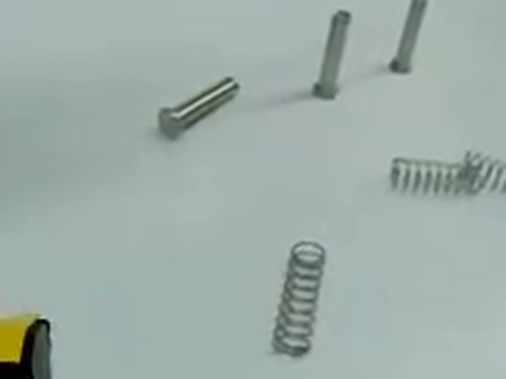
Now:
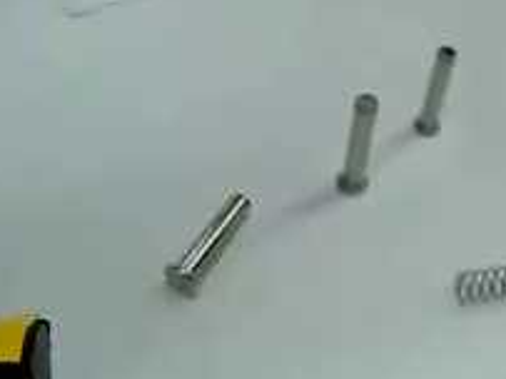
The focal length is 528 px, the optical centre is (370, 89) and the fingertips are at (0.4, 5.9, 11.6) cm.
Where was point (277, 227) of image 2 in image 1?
[258, 110]
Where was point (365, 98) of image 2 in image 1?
[341, 13]
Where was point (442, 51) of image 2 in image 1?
out of view
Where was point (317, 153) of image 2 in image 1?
[303, 67]
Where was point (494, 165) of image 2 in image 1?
[453, 103]
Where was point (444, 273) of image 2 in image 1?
[385, 160]
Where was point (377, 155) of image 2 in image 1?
[350, 74]
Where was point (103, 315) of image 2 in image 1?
[100, 144]
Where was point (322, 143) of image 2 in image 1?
[308, 60]
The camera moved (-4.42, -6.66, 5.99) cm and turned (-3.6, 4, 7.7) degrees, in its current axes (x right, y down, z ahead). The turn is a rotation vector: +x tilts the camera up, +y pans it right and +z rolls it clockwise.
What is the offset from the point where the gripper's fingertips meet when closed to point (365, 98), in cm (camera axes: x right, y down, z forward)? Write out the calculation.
Match in image 1: (341, 13)
Lens distortion: small
Without the rotation = (341, 13) rotated by (3.6, -4, -7.7) degrees = (291, -15)
Shift in y = -15 − 98 = -113 px
Pixels from centre = -15 − 89 = -104 px
Depth = (focal length × move down − pixels from centre × move ahead) ÷ shift = (528 × (-6.66) − (-104) × 5.99) ÷ (-113) = (-3516.48 − (-622.96)) ÷ (-113) = -2893.52 ÷ (-113) = 25.6 cm
Right of the camera = (x − centre x) × depth ÷ focal length = (365 − 370) × 25.6 ÷ 528 = -0.2 cm
Down from the camera = (y − centre y) × depth ÷ focal length = (98 − 89) × 25.6 ÷ 528 = 0.4 cm
From the fingertips = (right, down, depth) − fingertips = (-0.2, 0.4, 25.6) − (0.4, 5.9, 11.6) = (-0.6, -5.5, 14.0) cm
If I closed now, would that point be between the fingertips? no
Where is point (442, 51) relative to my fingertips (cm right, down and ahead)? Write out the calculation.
Match in image 1: out of view, so can't triangulate
Depth by eye ≈ 30.4 cm
Right of the camera = (x − centre x) × depth ÷ focal length = (442 − 370) × 30.4 ÷ 528 = 4.1 cm
Down from the camera = (y − centre y) × depth ÷ focal length = (51 − 89) × 30.4 ÷ 528 = -2.2 cm
From the fingertips = (right, down, depth) − fingertips = (4.1, -2.2, 30.4) − (0.4, 5.9, 11.6) = (3.7, -8.1, 18.8) cm
If I closed now, would that point be between the fingertips? no
